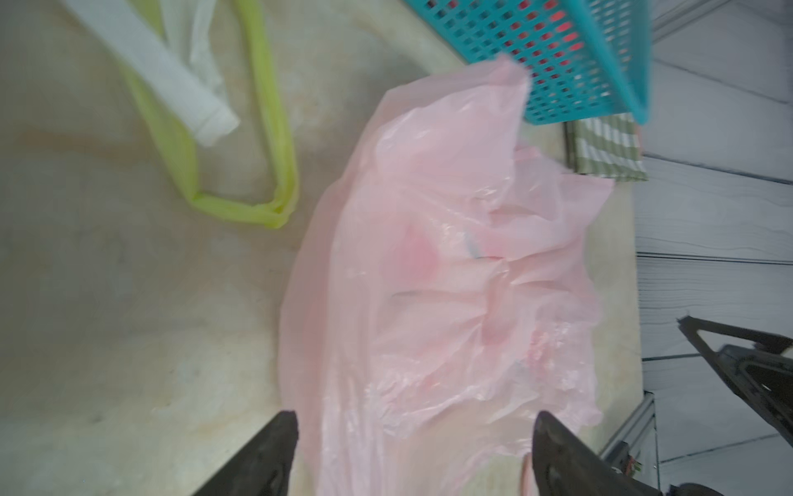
Does the translucent pink plastic bag near x=466, y=280 need to move down or up in the image so that it reaches the teal basket near x=579, y=44?
=> up
is the robot hand on the right or left of the translucent pink plastic bag near x=466, y=280 in this shot?
=> left
From the camera's view, does the gripper sit left or right of the teal basket near x=579, y=44?
=> left
Is the gripper's fingertip position past the translucent pink plastic bag near x=466, y=280 after moving 3.3 inches forward?
=> no
